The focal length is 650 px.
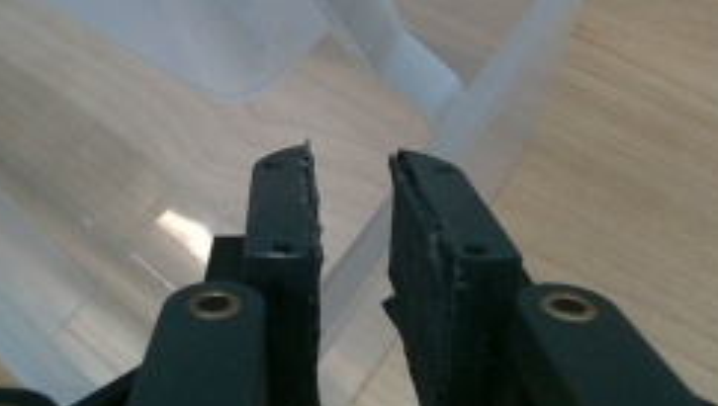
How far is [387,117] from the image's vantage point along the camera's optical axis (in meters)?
0.249

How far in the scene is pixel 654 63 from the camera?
10.07 inches

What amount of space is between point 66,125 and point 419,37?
0.495 ft

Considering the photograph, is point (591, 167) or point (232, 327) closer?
point (232, 327)

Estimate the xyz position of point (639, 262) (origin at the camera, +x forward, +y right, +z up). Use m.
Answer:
(0.216, 0.088, -0.018)

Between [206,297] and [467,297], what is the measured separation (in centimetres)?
3.0

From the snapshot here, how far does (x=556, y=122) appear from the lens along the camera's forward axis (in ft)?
0.800

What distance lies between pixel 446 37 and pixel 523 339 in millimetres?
215

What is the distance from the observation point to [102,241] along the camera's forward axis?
0.226 metres

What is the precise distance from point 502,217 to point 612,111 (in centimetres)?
6.2

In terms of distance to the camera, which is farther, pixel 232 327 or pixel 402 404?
pixel 402 404

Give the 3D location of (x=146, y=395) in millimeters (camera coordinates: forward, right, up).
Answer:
(57, -19, -17)

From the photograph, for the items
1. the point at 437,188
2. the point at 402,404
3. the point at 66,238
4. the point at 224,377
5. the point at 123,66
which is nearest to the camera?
the point at 224,377

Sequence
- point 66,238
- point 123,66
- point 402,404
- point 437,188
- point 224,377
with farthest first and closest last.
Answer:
point 123,66, point 66,238, point 402,404, point 437,188, point 224,377

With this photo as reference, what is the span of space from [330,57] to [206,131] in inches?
2.39

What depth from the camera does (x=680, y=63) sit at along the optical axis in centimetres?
25.5

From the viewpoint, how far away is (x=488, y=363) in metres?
0.080

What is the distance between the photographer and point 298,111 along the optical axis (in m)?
0.252

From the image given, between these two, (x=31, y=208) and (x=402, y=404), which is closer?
(x=402, y=404)

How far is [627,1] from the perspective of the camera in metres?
0.272

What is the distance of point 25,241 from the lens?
0.747 feet

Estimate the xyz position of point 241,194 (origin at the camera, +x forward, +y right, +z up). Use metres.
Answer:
(0.234, -0.043, 0.003)
